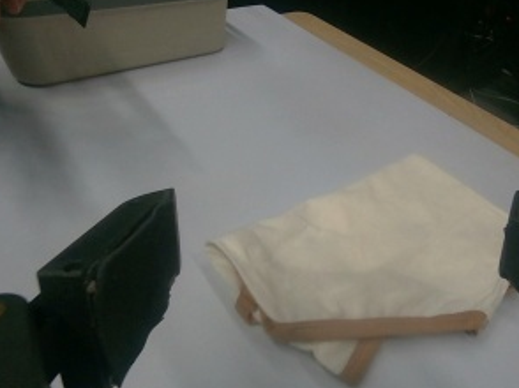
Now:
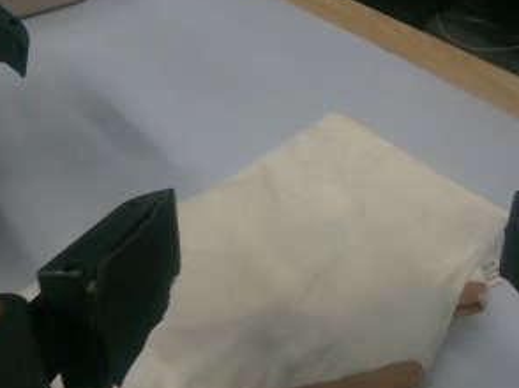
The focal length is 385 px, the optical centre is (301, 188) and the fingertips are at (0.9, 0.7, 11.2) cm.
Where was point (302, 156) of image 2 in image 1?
[395, 180]
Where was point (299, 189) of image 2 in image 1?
[395, 201]
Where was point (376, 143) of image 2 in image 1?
[448, 179]
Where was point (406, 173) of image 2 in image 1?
[470, 202]
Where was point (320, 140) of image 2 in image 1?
[407, 172]
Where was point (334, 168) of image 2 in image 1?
[418, 191]
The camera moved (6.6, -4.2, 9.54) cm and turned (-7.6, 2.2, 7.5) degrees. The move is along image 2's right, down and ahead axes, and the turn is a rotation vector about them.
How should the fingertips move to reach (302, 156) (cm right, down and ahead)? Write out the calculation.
In image 1: (395, 180)
Lens distortion: small
Corrected for the turn = (395, 180) rotated by (7.6, -2.2, -7.5) degrees = (375, 118)
Shift in x = 375 − 302 = 73 px
Pixels from centre = 375 − 301 = 74 px
Depth = (focal length × move right − pixels from centre × move ahead) ÷ shift = (385 × 6.6 − 74 × 9.54) ÷ 73 = (2541 − 705.96) ÷ 73 = 1835.04 ÷ 73 = 25.1 cm
Right of the camera = (x − centre x) × depth ÷ focal length = (302 − 301) × 25.1 ÷ 385 = 0.1 cm
Down from the camera = (y − centre y) × depth ÷ focal length = (156 − 188) × 25.1 ÷ 385 = -2.1 cm
Offset = (right, down, depth) − fingertips = (0.1, -2.1, 25.1) − (0.9, 0.7, 11.2) = (-0.8, -2.8, 13.9) cm
Would closing now pinch that exact spot? no
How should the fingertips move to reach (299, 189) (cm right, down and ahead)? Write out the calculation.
In image 1: (395, 201)
Lens distortion: small
Corrected for the turn = (395, 201) rotated by (7.6, -2.2, -7.5) degrees = (378, 139)
Shift in x = 378 − 299 = 79 px
Pixels from centre = 378 − 301 = 77 px
Depth = (focal length × move right − pixels from centre × move ahead) ÷ shift = (385 × 6.6 − 77 × 9.54) ÷ 79 = (2541 − 734.58) ÷ 79 = 1806.42 ÷ 79 = 22.9 cm
Right of the camera = (x − centre x) × depth ÷ focal length = (299 − 301) × 22.9 ÷ 385 = -0.1 cm
Down from the camera = (y − centre y) × depth ÷ focal length = (189 − 188) × 22.9 ÷ 385 = 0.1 cm
Offset = (right, down, depth) − fingertips = (-0.1, 0.1, 22.9) − (0.9, 0.7, 11.2) = (-1.0, -0.6, 11.7) cm
Would closing now pinch that exact spot? no
